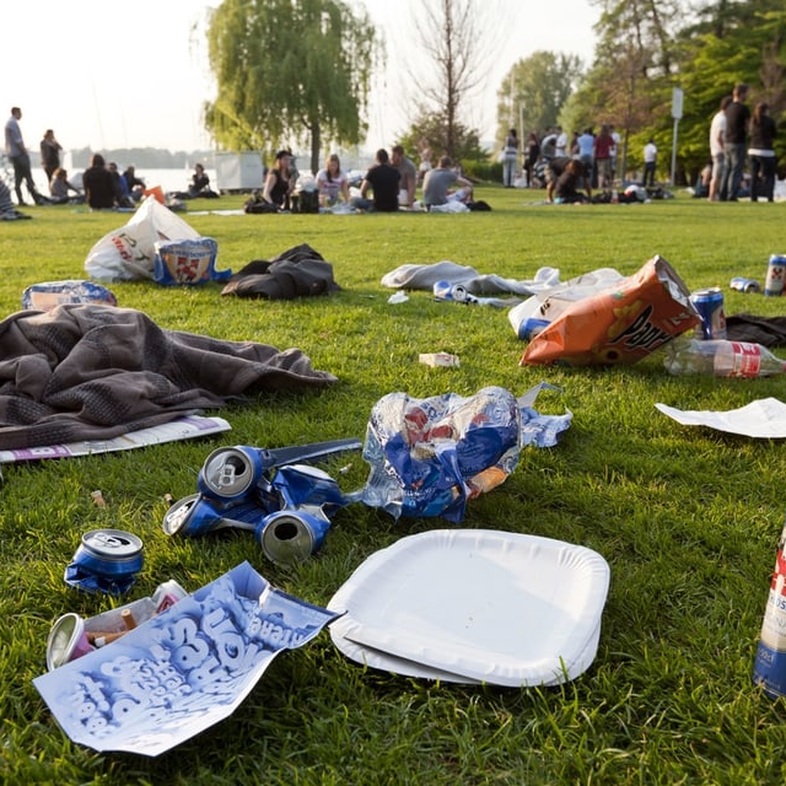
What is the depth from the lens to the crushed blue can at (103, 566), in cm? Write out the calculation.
Opposite edges: (67, 566), (142, 565)
Actual span across the line of sight ≈ 16.6 cm
Apparent span = √((142 − 67)² + (566 − 565)²) = 75 px
Focal length ≈ 790 px
Distance from the camera = focal length × actual span ÷ apparent span = 790 × 16.6 ÷ 75 = 174.9 cm
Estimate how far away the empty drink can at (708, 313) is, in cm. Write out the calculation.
Opposite edges: (706, 288), (710, 339)
Actual span across the line of sight ≈ 24.2 cm
Apparent span = √((710 − 706)² + (339 − 288)²) = 51 px
Distance from the camera = focal length × actual span ÷ apparent span = 790 × 24.2 ÷ 51 = 374.9 cm
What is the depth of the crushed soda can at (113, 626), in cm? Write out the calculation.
Opposite edges: (45, 652), (183, 587)
Actual span across the line of sight ≈ 30.1 cm
Apparent span = √((183 − 45)² + (652 − 587)²) = 153 px
Distance from the camera = focal length × actual span ÷ apparent span = 790 × 30.1 ÷ 153 = 155.4 cm
